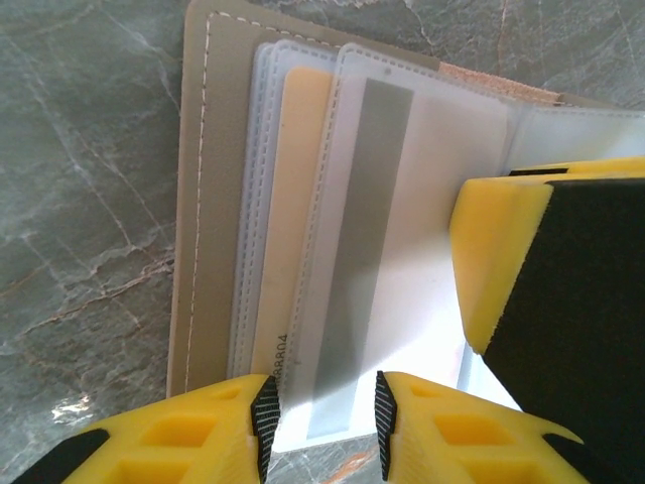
> I'd like the distance from the camera to pixel (147, 216). Give it in metres. A rough figure will do.
0.08 m, roughly.
> From this vantage point, how far off is pixel (158, 367)? Give it in metres. A rough figure will do.
About 0.09 m.
> Relative to the camera, is pixel (87, 188) farther off than pixel (624, 97)? Answer yes or no.
No.
